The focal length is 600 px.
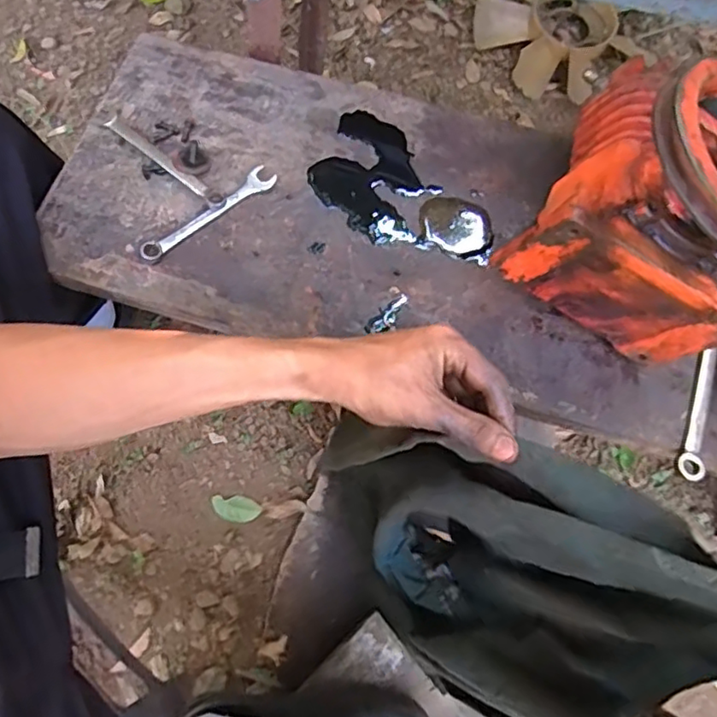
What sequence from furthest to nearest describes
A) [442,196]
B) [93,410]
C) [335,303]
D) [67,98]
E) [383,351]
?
1. [67,98]
2. [442,196]
3. [335,303]
4. [383,351]
5. [93,410]

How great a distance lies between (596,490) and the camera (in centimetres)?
37.0

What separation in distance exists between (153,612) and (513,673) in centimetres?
50.4

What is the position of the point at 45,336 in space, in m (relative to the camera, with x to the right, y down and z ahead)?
(-0.181, -0.013, 0.329)

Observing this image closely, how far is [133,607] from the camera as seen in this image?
0.81 meters

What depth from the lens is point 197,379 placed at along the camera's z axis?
1.193ft

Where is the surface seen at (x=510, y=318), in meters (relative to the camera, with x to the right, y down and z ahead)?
(0.127, -0.038, 0.532)

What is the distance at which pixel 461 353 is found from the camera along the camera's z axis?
0.40m

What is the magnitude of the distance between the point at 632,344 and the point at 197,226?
0.37 meters

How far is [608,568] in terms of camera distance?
38.1 centimetres

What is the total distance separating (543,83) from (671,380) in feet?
2.91

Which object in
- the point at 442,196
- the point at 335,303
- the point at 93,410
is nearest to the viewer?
the point at 93,410

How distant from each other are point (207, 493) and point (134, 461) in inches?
4.40

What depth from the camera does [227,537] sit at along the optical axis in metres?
0.85

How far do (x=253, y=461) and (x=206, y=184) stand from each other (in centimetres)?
47.4

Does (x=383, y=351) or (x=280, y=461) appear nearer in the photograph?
(x=383, y=351)

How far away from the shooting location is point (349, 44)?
1176 mm

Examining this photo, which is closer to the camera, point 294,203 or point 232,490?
point 294,203

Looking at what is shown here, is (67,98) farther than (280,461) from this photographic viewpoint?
Yes

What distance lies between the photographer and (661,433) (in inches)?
20.70

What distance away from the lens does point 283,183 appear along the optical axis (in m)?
0.54

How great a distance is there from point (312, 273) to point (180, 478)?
0.47 metres

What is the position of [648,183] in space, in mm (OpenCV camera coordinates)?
(197, -123, 425)
